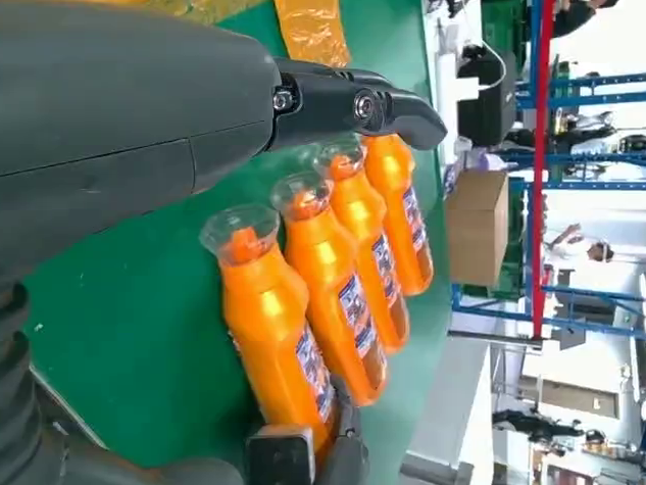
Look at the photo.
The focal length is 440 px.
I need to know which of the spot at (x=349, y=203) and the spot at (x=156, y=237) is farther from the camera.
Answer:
The spot at (x=349, y=203)
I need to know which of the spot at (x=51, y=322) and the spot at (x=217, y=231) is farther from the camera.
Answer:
The spot at (x=217, y=231)
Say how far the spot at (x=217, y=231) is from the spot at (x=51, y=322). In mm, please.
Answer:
About 120 mm
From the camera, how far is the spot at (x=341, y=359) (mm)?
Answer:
About 419 mm
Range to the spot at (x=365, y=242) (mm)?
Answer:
About 458 mm
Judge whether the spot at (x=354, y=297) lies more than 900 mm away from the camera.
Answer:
Nope
